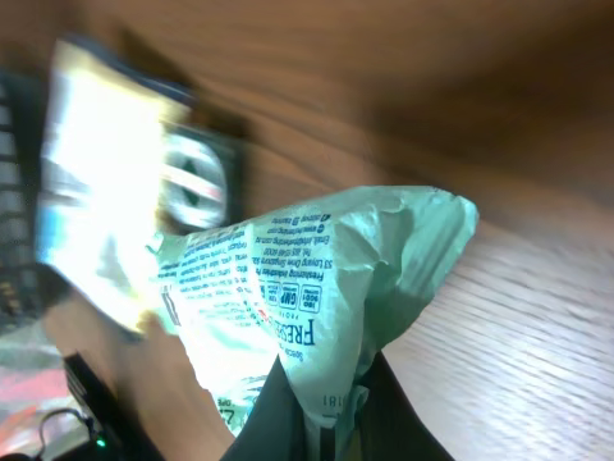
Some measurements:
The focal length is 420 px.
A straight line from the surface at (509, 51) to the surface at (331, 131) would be 85 mm long.
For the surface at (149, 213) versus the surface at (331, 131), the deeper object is the surface at (149, 213).
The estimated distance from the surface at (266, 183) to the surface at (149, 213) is 112 mm.
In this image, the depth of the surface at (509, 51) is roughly 137 mm.
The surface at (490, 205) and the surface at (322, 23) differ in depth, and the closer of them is the surface at (490, 205).
